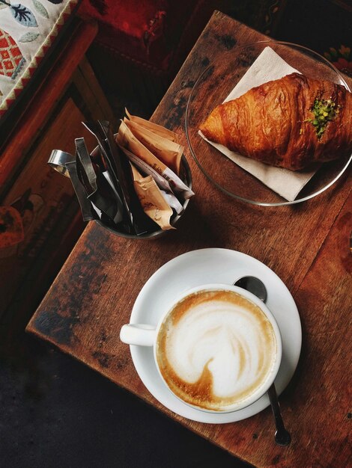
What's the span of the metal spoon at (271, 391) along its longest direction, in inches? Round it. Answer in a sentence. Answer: The longest visible dimension of the metal spoon at (271, 391) is 6 inches.
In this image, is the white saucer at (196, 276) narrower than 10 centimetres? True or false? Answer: False.
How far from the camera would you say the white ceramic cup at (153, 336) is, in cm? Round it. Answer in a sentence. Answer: From the viewpoint of this photo, the white ceramic cup at (153, 336) is 58 centimetres away.
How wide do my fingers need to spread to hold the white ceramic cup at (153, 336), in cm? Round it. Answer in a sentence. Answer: The white ceramic cup at (153, 336) has a width of 10 centimetres.
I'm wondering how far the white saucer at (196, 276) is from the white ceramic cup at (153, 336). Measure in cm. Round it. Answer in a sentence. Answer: The direct distance between the white ceramic cup at (153, 336) and the white saucer at (196, 276) works out to 8 centimetres.
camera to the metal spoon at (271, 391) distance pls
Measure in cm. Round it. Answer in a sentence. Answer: Relative to the camera, the metal spoon at (271, 391) sits at a depth of 60 centimetres.
